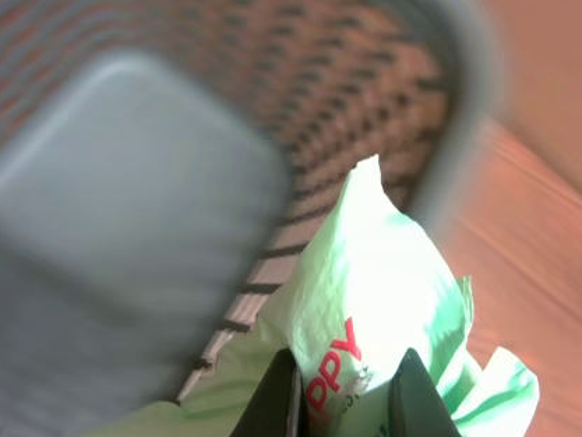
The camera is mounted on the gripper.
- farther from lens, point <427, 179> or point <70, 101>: Point <70, 101>.
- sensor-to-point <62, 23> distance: 369 mm.
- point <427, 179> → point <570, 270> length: 449 mm.
